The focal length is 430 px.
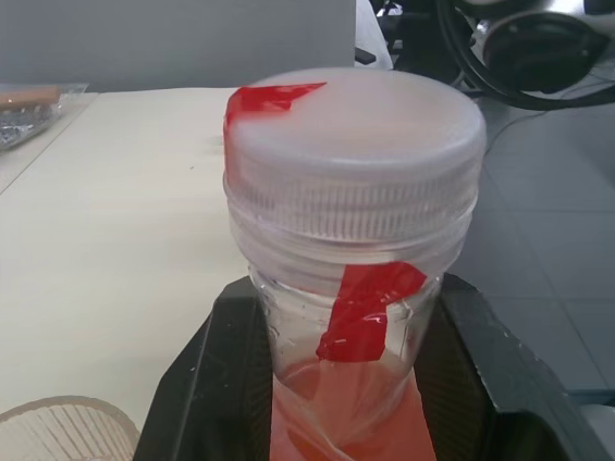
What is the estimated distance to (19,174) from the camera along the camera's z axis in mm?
450

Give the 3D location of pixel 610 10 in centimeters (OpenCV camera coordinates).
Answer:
(15.6, -11.4, 22.5)

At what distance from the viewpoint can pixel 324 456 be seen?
0.09m

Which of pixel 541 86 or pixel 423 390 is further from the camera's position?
pixel 541 86

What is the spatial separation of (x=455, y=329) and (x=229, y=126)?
0.04m

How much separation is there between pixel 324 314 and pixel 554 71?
10.14 inches

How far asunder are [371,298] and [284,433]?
0.04m

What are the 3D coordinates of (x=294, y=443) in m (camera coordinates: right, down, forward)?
(-0.003, 0.043, 0.086)

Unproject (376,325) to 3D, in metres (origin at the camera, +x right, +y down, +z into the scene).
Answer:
(0.010, 0.014, 0.064)

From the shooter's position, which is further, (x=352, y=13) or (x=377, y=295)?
(x=352, y=13)

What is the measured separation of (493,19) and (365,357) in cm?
24.4

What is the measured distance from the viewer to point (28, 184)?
43.4 cm

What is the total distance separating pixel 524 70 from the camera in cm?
25.7

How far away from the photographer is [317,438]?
8.3 cm

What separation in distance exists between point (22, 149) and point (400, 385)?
0.56 metres

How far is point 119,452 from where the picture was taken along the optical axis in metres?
0.15

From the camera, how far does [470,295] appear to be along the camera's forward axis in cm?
7.2

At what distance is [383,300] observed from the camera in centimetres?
6.1

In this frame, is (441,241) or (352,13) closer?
(441,241)

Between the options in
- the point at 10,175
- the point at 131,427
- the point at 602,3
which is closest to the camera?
the point at 131,427

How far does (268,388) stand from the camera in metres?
0.07

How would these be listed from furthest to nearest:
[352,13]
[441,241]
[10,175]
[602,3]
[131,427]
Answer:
[352,13] → [10,175] → [602,3] → [131,427] → [441,241]
